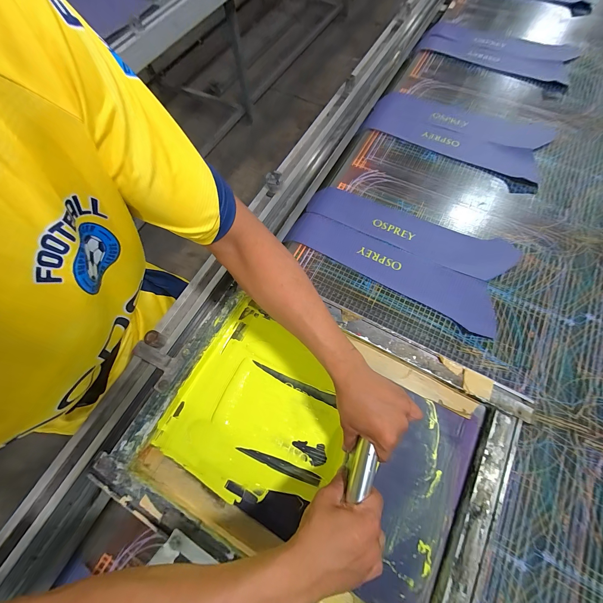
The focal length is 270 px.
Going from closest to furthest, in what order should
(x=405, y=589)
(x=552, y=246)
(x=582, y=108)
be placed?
1. (x=405, y=589)
2. (x=552, y=246)
3. (x=582, y=108)

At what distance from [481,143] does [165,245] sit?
1.44 metres

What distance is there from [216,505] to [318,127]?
0.85 meters

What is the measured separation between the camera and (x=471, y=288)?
51.6 centimetres

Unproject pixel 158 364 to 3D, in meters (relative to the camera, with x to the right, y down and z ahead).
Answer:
(-0.242, 0.107, 0.448)

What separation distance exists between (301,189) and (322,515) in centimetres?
62.0

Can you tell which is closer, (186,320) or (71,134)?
(71,134)

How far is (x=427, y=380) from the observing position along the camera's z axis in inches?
18.00

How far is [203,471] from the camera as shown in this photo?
1.372ft

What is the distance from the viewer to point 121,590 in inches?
8.33

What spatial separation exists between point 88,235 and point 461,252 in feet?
1.99

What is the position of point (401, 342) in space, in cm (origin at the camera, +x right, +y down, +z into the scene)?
(17.3, 7.1, 46.0)

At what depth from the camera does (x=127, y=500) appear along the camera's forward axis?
0.39 m

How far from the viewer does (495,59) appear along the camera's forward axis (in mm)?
805

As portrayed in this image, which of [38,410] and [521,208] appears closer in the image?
[38,410]

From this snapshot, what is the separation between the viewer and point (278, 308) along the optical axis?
321mm

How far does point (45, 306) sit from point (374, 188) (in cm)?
62.4

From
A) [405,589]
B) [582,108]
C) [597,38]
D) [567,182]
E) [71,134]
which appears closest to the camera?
[71,134]

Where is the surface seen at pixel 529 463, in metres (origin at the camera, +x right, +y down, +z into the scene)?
(0.350, 0.249, 0.408)

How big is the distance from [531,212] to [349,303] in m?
0.46

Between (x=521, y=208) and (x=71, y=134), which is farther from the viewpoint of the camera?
(x=521, y=208)

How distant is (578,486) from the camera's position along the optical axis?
0.40 m

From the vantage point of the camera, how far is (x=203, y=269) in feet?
1.68
